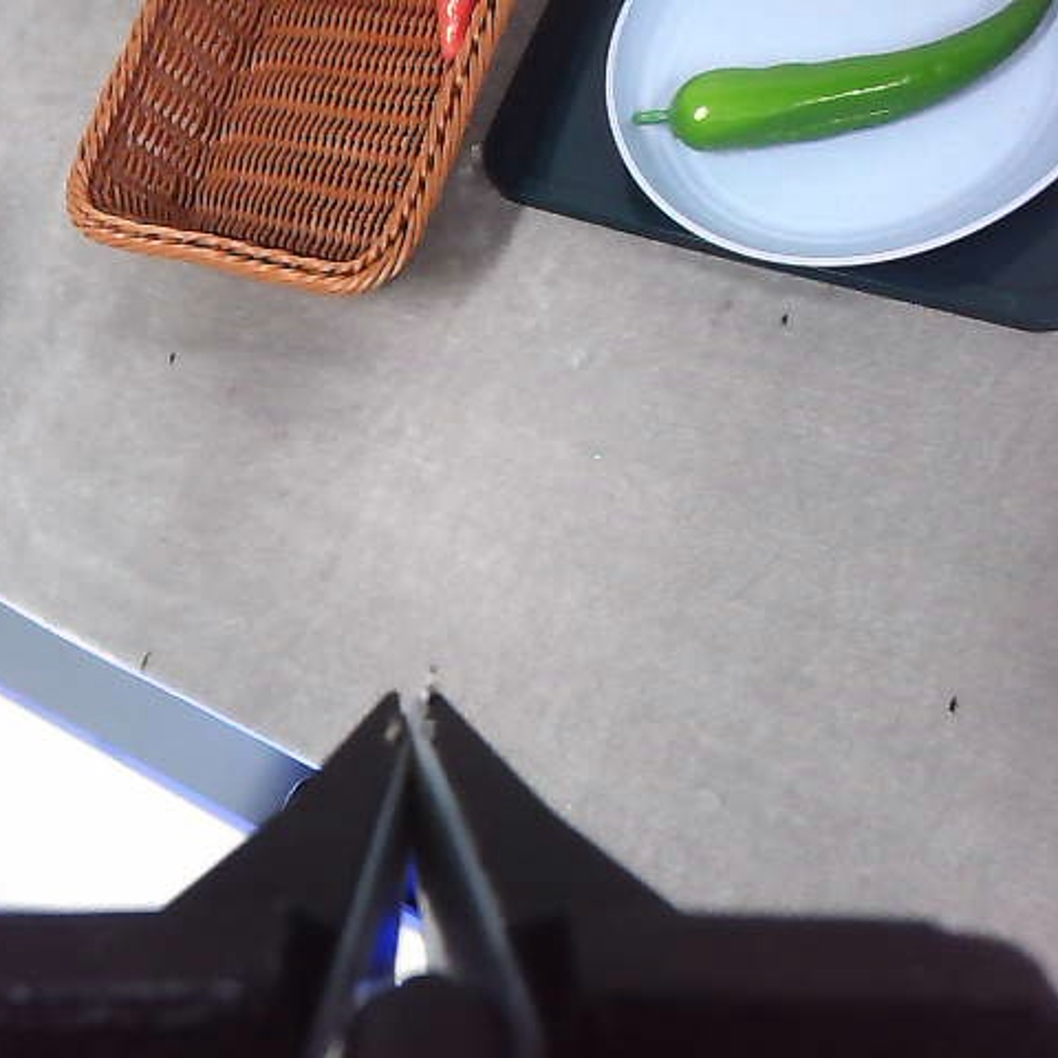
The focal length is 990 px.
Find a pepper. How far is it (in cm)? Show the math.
Location: (726, 109)
Edge pixels: (843, 58), (860, 129)
Size in pixels = √((860 − 843)² + (129 − 58)²) = 73 px
Real size ≈ 2.8 cm
Distance from the camera = focal length × real size ÷ size in pixels = 990 × 2.8 ÷ 73 = 38.0 cm
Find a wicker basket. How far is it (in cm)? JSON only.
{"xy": [274, 137], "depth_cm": 51.5}
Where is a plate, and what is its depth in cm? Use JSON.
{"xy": [887, 192], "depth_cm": 41.0}
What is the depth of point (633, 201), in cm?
44.9
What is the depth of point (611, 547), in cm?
41.8
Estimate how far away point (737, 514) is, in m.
0.404
